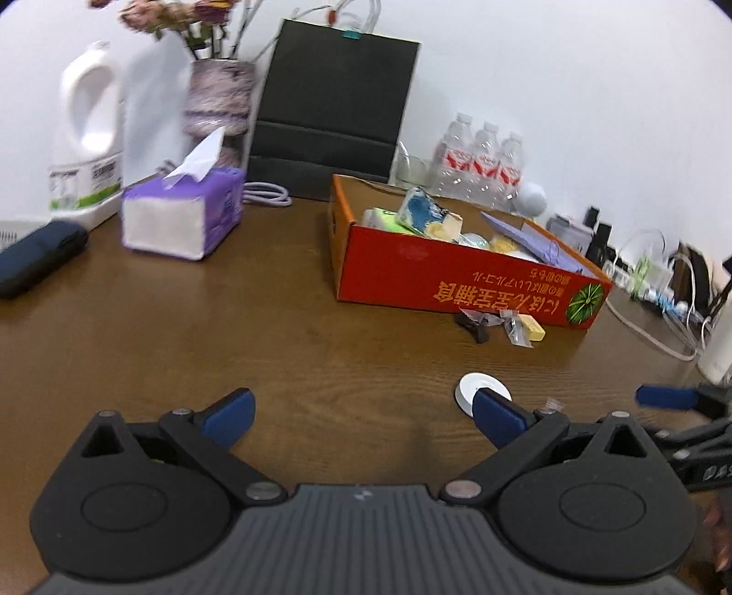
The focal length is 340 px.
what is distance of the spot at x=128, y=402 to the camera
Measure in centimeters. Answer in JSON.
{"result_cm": 15.8}
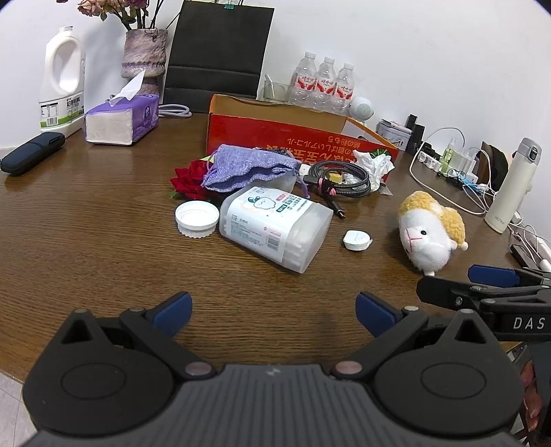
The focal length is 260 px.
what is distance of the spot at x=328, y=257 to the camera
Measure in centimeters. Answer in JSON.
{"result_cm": 24.5}
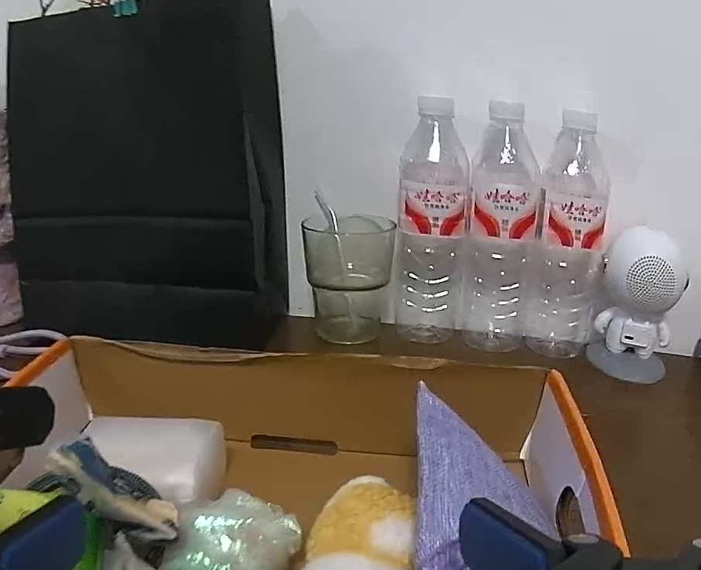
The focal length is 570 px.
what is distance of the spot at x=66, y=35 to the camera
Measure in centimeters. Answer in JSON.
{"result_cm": 44.6}
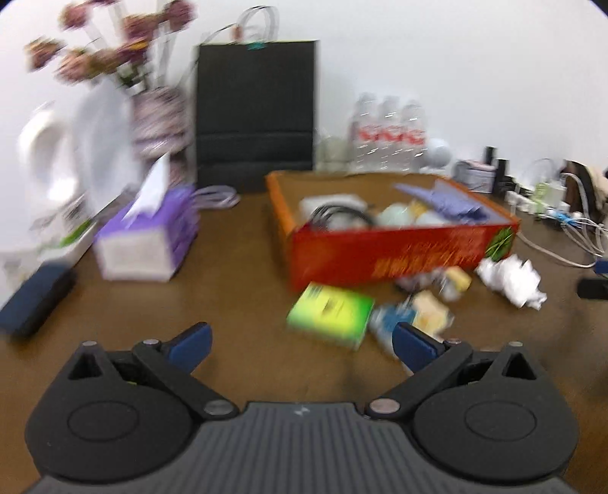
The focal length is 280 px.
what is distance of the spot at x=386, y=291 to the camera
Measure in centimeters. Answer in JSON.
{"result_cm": 29.8}
